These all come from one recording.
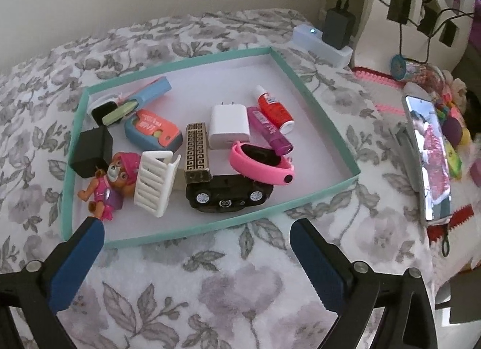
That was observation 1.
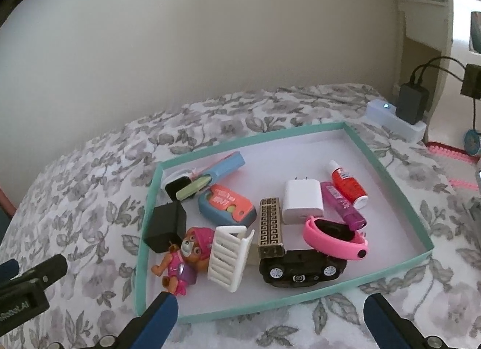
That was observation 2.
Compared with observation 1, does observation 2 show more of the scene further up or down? Up.
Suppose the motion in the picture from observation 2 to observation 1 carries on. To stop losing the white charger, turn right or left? Left.
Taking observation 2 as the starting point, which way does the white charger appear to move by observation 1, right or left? Left.
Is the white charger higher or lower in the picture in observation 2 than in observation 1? Lower.
